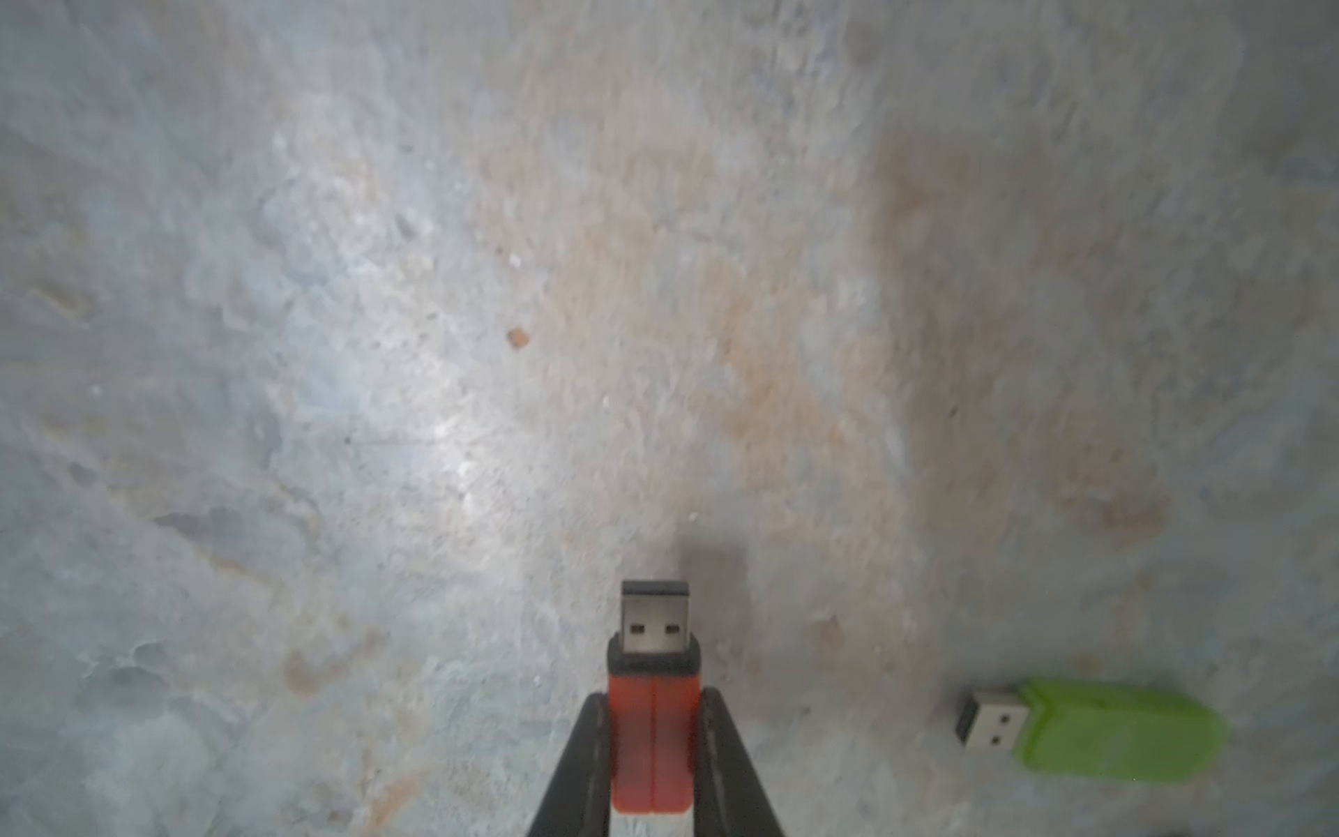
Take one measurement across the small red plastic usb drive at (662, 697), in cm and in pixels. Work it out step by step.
True size ~ 1.6 cm
Opposite edges: (609, 697), (699, 697)
Apparent size = 699 - 609 = 90 px
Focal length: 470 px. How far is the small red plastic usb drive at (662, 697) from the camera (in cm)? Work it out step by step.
Distance = focal length * true size / apparent size = 470 * 1.6 / 90 = 8.4 cm
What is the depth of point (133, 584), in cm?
10.7
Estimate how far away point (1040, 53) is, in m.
0.073
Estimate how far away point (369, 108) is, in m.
0.077
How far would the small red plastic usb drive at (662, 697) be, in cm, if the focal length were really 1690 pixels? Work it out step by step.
Distance = focal length * true size / apparent size = 1690 * 1.6 / 90 = 30.0 cm
